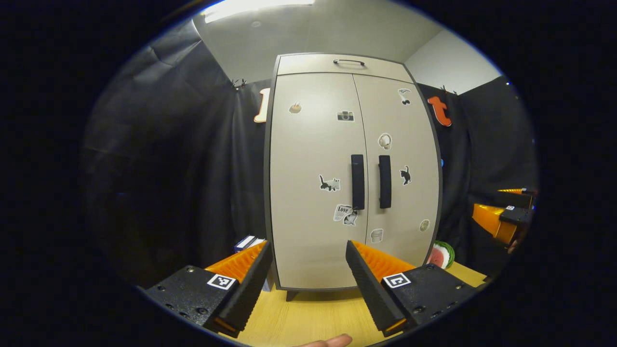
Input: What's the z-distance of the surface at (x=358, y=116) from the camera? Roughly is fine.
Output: Approx. 37 centimetres.
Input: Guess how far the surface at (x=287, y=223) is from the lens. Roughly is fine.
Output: Approx. 37 centimetres.
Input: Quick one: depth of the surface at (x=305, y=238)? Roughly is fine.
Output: Approx. 37 centimetres.
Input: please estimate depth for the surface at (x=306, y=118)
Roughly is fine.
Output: Approx. 38 centimetres.
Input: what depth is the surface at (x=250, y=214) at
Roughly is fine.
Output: Approx. 80 centimetres.
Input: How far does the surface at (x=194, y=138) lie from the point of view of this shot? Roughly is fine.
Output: Approx. 51 centimetres.
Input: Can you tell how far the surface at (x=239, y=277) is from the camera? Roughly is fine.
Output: Approx. 7 centimetres.
